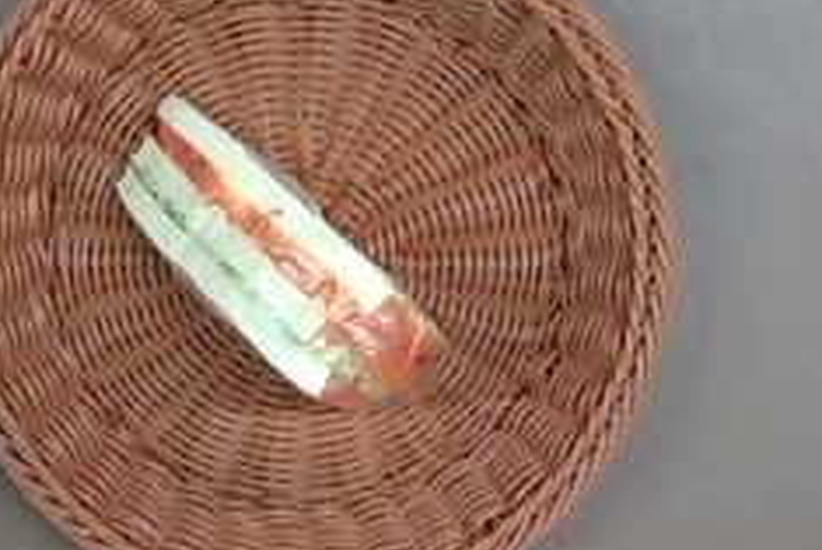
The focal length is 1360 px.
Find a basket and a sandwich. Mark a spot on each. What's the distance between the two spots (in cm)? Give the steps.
Basket: at (519, 450), depth: about 57.6 cm
Sandwich: at (285, 253), depth: about 48.6 cm
Difference in the image plane: about 11.8 cm
Depth difference = 57.6 - 48.6 = 9.0 cm
Distance = sqrt(difference in the image plane^2 + depth difference^2) = sqrt(11.8^2 + 9.0^2) = 14.8 cm
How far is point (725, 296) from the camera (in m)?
0.59
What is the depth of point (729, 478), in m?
0.61
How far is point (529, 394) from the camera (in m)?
0.59
